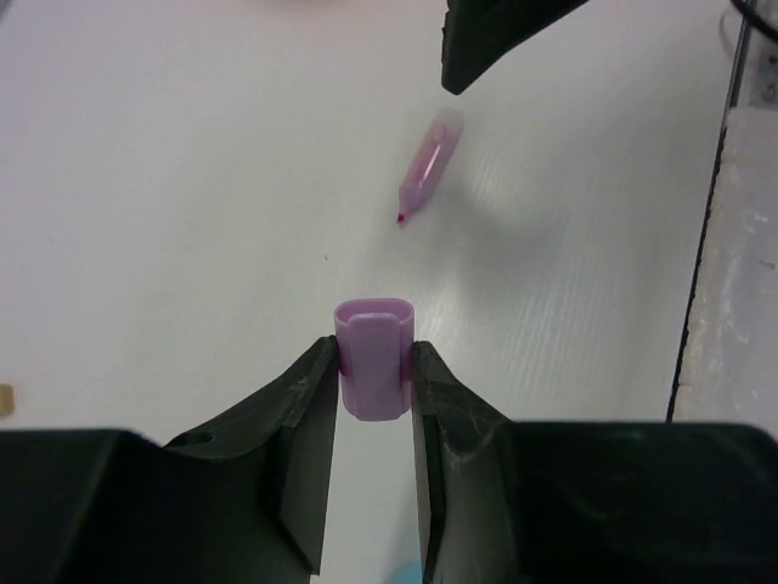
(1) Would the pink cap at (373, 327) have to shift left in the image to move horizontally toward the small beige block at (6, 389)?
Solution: yes
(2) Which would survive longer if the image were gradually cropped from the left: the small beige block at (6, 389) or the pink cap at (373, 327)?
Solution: the pink cap
